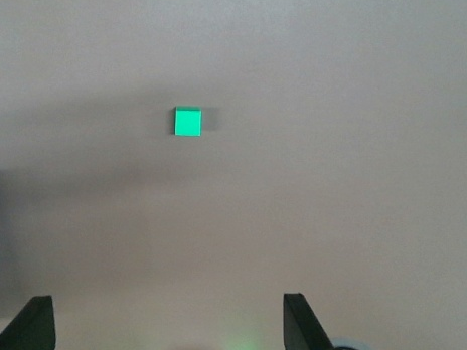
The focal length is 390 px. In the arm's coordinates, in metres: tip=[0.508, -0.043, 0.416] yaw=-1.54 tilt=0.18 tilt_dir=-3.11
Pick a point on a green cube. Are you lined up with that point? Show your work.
Green cube: pixel (187, 117)
Going straight down, the gripper lands at: (184, 119)
Error right in the image ≈ 0.004 m
Error up in the image ≈ 0.004 m
Image right, in the arm's axes = (cos(yaw), sin(yaw)) = (cos(-1.54), sin(-1.54)) = (0.031, -1.000)
Image up, in the arm's axes = (-sin(yaw), cos(yaw)) = (1.000, 0.031)
Move = error right * image right + error up * image up = 0.004 * (0.031, -1.000) + 0.004 * (1.000, 0.031) = (0.004, -0.004) m
Target = tip + move = (0.508, -0.043) + (0.004, -0.004) = (0.512, -0.047) m
Distance to move = sqrt(0.004^2 + (-0.004)^2) = 0.006 m
Lined up (within 0.02 m)? 0.006 < 0.02, so yes
